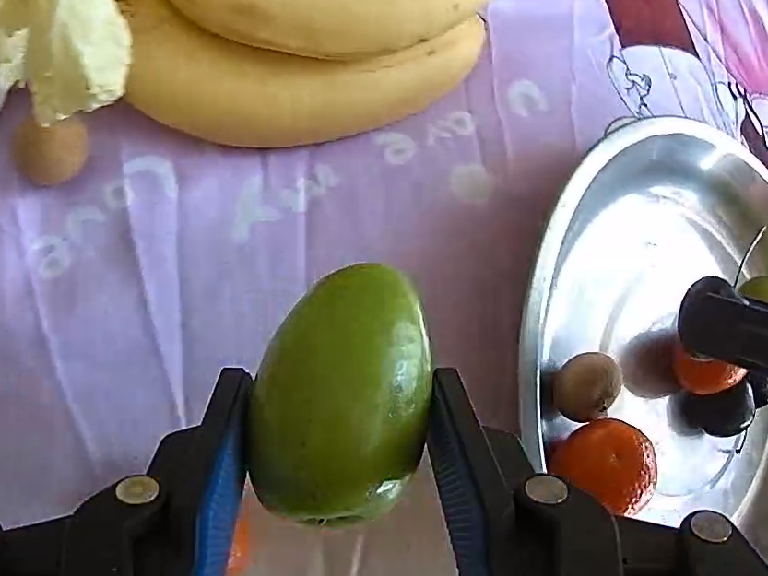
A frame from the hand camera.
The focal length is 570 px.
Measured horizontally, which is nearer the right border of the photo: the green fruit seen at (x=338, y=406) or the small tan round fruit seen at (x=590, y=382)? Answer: the small tan round fruit
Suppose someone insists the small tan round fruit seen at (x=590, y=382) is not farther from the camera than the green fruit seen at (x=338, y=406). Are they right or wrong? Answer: wrong
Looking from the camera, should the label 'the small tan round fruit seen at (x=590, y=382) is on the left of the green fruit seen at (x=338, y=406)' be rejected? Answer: yes
